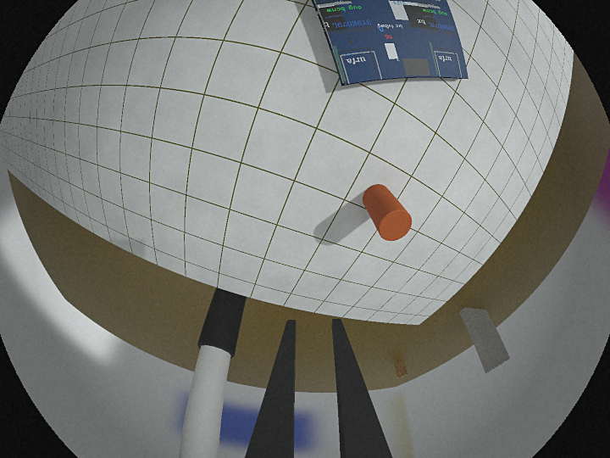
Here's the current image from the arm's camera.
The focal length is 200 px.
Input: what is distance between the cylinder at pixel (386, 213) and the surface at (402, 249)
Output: 107 mm
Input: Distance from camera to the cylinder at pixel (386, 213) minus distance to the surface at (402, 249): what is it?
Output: -83 mm
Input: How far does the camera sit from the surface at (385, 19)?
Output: 80 mm
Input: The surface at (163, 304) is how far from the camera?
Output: 1379 mm
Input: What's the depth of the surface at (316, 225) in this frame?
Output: 198 mm
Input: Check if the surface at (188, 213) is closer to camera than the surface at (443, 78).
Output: no
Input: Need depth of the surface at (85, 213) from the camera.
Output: 179 mm
